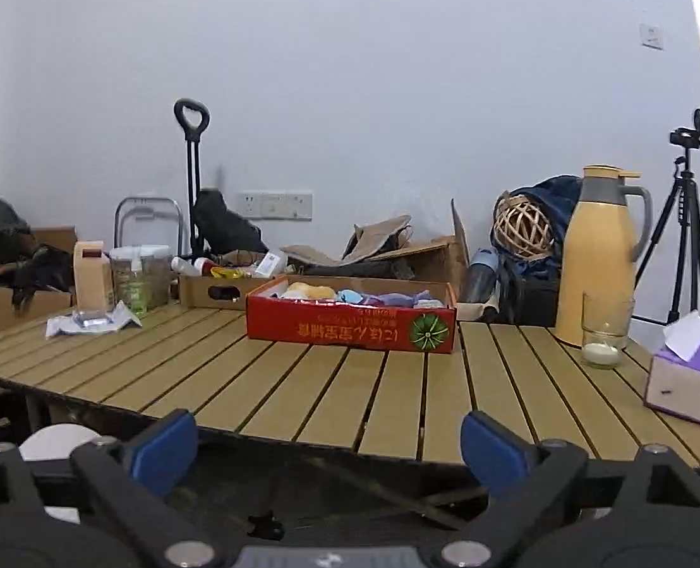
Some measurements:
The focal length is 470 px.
The distance from the yellow thermos jug at <604, 255> to the brown carton at <219, 291> is 0.716m.
With the slatted wooden table at <380, 387> set to zero depth, the brown carton at <219, 291> sits at 0.365m.
Of the yellow thermos jug at <604, 255> and the purple tissue box at <687, 378>, the one farther from the camera is the yellow thermos jug.
